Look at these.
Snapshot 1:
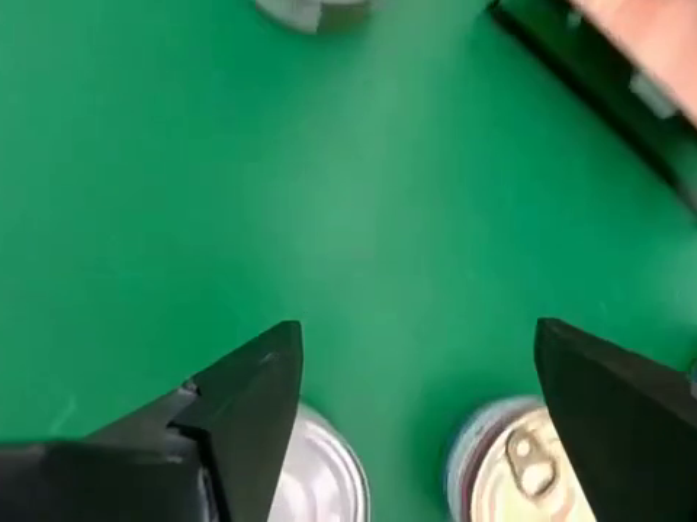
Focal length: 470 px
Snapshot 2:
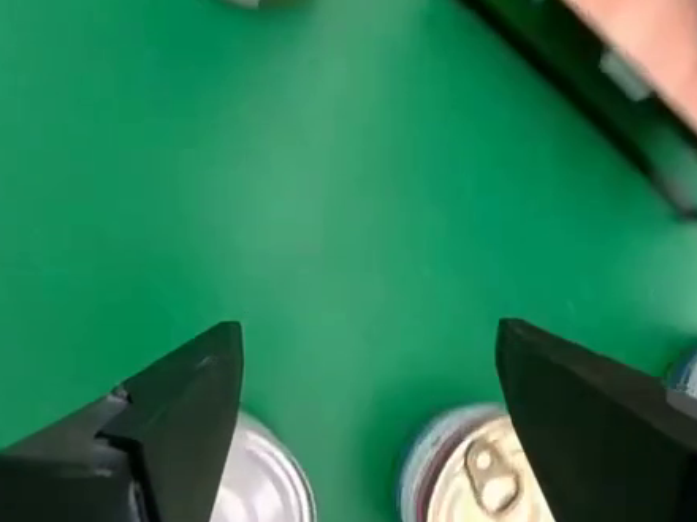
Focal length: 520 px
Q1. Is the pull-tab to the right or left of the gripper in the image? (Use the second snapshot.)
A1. Right.

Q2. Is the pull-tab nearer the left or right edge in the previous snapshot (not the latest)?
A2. Right.

